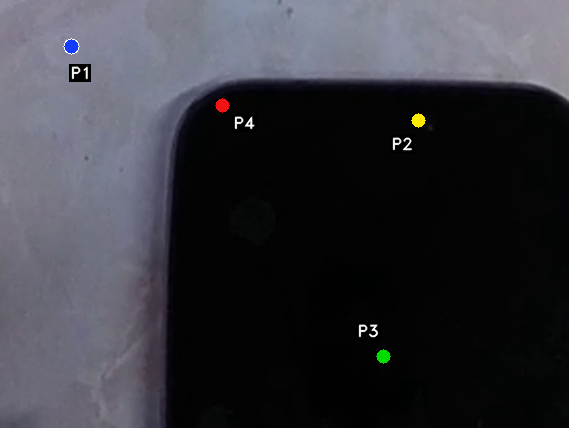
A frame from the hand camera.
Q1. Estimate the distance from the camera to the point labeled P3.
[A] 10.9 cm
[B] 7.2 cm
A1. A

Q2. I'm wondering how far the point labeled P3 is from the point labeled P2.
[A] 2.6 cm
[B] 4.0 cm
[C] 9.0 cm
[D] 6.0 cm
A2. B

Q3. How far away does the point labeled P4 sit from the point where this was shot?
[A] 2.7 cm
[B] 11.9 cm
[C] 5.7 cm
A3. B

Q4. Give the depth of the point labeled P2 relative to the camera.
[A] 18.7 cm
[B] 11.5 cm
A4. B

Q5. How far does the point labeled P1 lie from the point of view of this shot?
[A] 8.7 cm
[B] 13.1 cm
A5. B

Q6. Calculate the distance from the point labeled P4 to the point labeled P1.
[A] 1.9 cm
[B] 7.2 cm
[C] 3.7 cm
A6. C

